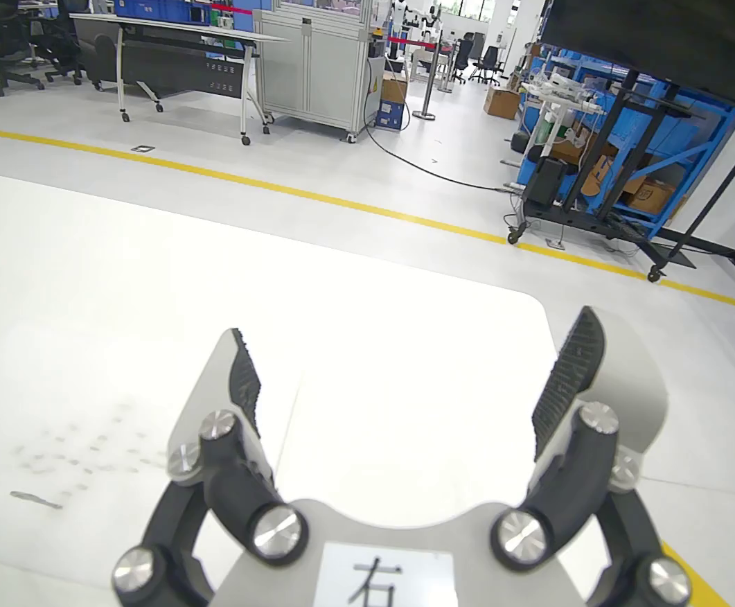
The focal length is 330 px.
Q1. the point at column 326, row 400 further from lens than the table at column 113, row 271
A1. No

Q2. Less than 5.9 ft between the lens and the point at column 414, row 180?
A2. No

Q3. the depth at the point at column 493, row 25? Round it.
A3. About 19 ft

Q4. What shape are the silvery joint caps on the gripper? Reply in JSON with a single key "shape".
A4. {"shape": "round"}

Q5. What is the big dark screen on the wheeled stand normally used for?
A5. Displaying images or video

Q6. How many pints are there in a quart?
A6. Two pints

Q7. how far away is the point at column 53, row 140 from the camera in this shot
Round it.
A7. About 8 ft

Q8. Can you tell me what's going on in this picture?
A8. An open two-fingered gripper is held over an empty white surface in a bright workspace with desks, chairs, cabinets and blue shelving in the background.

